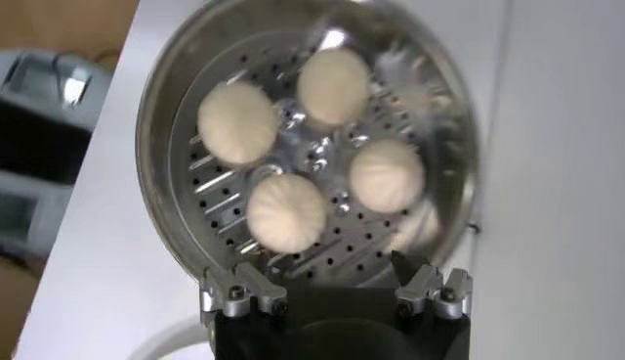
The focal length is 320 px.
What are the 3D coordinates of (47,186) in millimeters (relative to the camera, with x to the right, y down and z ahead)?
(-738, 13, 870)

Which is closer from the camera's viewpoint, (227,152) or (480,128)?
(227,152)

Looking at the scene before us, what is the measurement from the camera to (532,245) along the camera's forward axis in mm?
490

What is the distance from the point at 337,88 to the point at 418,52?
0.281 feet

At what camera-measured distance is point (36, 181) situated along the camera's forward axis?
0.867 metres

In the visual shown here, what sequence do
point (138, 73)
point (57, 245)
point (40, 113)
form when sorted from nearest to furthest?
point (57, 245), point (138, 73), point (40, 113)

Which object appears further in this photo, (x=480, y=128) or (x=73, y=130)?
(x=73, y=130)

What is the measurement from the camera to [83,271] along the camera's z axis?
0.418 meters

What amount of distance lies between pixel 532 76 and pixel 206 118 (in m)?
0.556

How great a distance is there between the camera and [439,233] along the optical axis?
0.938 feet

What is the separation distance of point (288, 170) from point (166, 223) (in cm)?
12.8

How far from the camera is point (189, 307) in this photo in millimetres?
433

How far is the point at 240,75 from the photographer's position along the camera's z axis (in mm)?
333

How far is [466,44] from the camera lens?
1.831ft

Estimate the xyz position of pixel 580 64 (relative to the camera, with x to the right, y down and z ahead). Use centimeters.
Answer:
(48.4, -21.4, 58.1)

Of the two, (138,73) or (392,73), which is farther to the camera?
(138,73)

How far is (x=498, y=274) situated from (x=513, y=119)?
9.98 inches

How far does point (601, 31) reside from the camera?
23.67 inches

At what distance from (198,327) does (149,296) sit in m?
0.077

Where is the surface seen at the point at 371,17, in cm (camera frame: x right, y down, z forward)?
(5.4, -16.0, 31.0)

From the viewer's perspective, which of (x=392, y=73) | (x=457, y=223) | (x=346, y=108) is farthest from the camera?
(x=392, y=73)

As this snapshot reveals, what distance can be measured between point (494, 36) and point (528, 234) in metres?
0.351

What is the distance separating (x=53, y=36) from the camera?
111.0 cm
